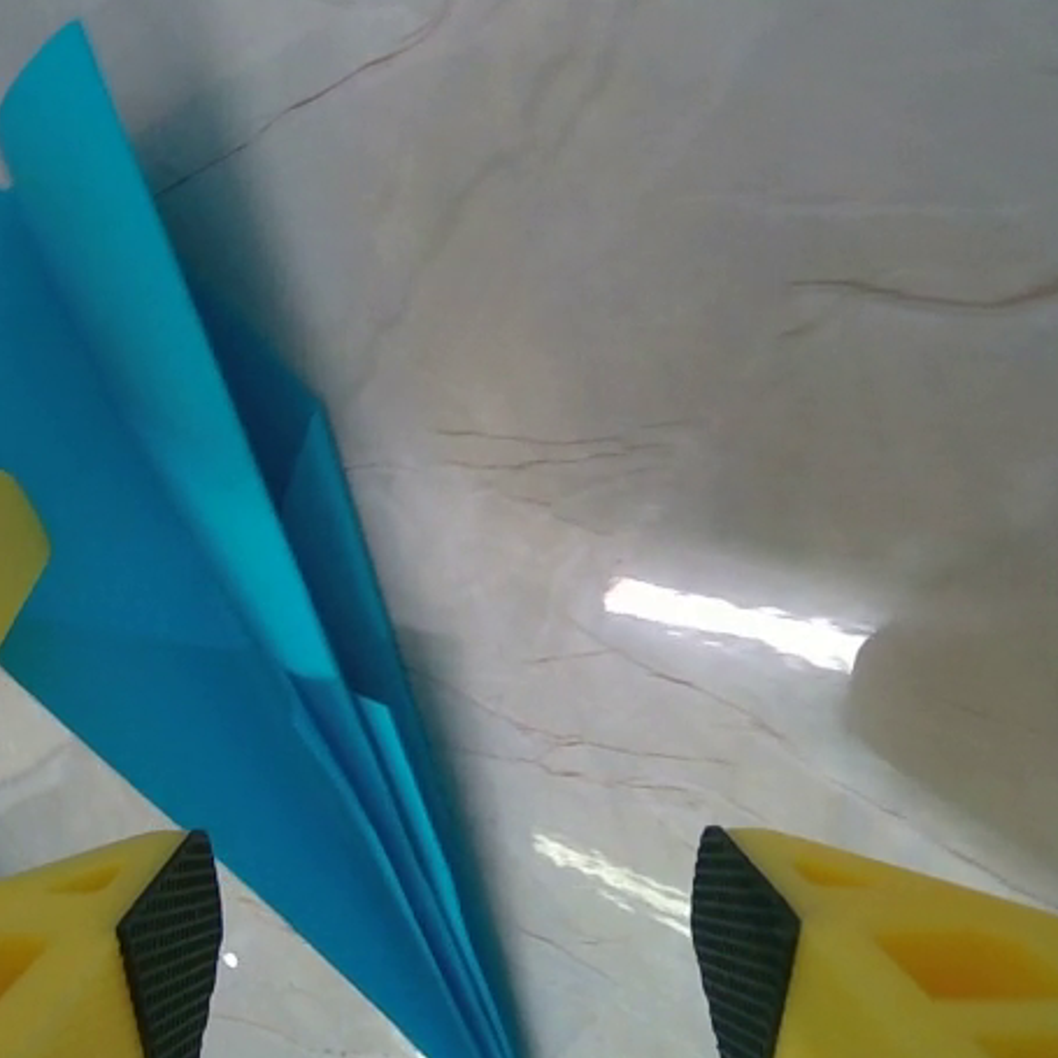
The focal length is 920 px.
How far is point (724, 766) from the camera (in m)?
0.114
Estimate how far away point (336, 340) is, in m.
0.137
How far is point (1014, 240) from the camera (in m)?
0.077
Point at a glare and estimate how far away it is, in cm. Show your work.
Position in the image: (810, 638)
Edge pixels: (609, 587), (857, 652)
Size in the image = √((857 − 609)² + (652 − 587)²) = 256 px
Real size ≈ 3.0 cm
Distance = focal length × real size ÷ size in the image = 920 × 3.0 ÷ 256 = 10.8 cm
